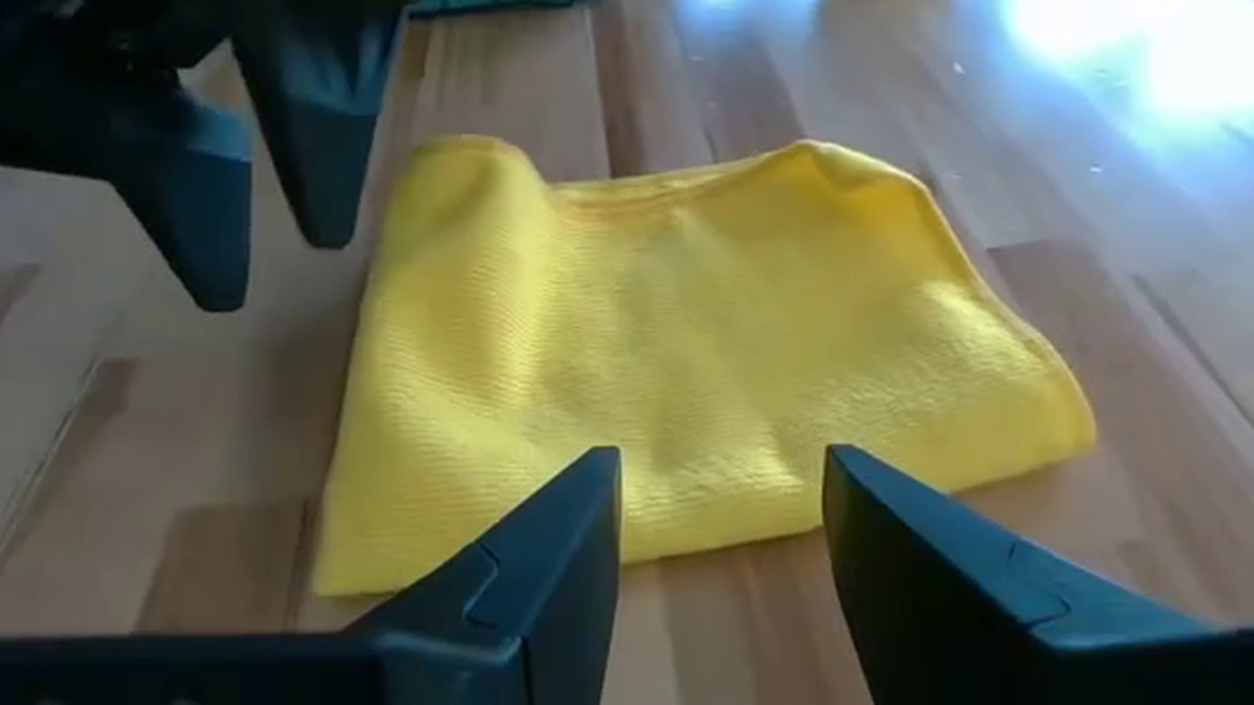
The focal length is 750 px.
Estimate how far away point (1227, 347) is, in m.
0.238
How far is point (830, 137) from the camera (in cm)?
32.8
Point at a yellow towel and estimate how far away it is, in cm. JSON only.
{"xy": [726, 315], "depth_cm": 24.4}
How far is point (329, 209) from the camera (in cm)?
20.6
